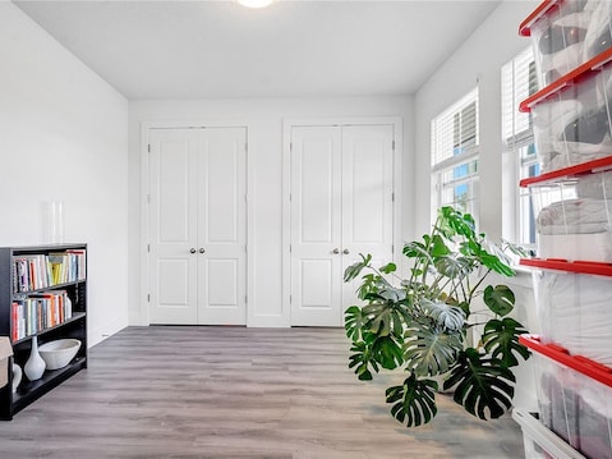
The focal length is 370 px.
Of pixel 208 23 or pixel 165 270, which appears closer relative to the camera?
pixel 208 23

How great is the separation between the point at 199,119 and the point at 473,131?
2.75 meters

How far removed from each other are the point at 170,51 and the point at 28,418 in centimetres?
277

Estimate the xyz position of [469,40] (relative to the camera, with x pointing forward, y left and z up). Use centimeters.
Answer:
(294, -123, 145)

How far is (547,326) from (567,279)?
0.20m

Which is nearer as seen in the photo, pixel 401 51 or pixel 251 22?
pixel 251 22

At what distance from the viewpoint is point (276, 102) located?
4.09 metres

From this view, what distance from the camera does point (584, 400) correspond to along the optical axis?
3.95 feet

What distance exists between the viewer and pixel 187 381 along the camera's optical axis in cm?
253

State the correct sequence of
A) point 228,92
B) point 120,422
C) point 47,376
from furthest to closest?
point 228,92, point 47,376, point 120,422

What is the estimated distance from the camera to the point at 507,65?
2480mm

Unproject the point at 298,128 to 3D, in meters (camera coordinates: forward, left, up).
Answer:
(4.10, 0.10, 1.13)

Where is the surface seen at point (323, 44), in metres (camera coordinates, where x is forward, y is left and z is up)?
(2.94, -0.13, 1.47)

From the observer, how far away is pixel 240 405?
221 centimetres

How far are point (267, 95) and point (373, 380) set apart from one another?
9.81 feet

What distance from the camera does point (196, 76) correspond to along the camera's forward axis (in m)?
3.43

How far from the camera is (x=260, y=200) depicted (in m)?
4.09

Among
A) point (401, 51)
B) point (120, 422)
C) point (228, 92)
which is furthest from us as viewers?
point (228, 92)

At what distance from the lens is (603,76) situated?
112cm

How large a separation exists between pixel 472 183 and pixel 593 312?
82.1 inches

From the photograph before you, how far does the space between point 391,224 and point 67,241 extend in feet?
10.4

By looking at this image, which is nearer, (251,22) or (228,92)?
(251,22)

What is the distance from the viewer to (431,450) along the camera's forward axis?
6.11ft
